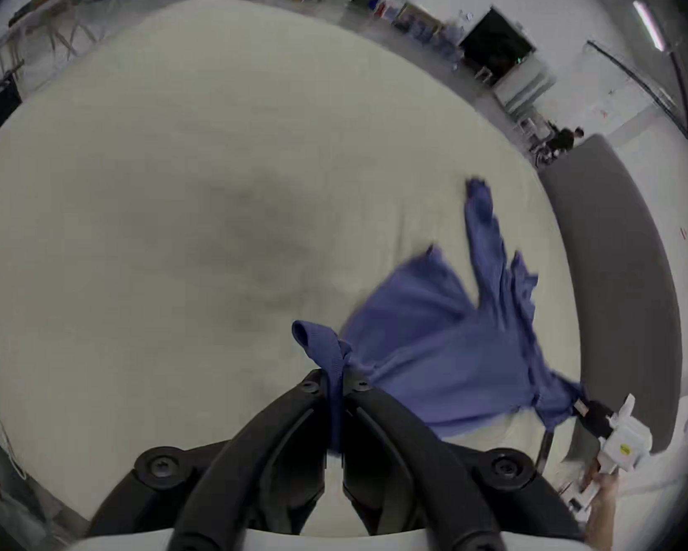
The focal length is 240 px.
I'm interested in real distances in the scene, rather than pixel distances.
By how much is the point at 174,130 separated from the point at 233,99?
0.12 metres

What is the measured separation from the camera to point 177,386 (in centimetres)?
17.7

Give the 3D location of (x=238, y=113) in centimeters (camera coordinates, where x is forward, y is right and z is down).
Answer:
(28.5, -16.0, -25.0)

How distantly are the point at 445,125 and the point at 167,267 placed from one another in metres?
0.73

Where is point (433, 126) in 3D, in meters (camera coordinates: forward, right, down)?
(0.517, 0.240, -0.388)

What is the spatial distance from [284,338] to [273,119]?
32.2 cm

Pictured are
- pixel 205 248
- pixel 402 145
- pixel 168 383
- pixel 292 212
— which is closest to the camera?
pixel 168 383

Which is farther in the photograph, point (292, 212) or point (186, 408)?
point (292, 212)

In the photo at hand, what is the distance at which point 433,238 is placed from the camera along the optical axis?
36.9cm

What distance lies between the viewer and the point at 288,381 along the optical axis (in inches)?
8.89

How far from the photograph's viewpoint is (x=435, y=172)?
436 mm

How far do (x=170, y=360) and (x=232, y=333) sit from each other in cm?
7.2

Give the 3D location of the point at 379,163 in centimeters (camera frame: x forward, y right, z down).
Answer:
(36.8, 6.1, -18.7)

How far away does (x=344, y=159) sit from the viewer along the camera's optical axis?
1.110 feet

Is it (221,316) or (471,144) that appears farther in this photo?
(471,144)

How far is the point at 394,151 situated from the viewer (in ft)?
1.31

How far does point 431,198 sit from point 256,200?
0.30 m

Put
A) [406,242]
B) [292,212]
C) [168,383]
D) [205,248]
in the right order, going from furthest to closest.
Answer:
[406,242] → [292,212] → [205,248] → [168,383]

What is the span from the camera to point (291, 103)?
13.18 inches

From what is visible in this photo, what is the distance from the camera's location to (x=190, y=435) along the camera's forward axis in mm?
168

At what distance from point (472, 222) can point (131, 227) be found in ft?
1.83

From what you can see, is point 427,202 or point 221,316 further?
point 427,202

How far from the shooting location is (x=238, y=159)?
26.5 centimetres
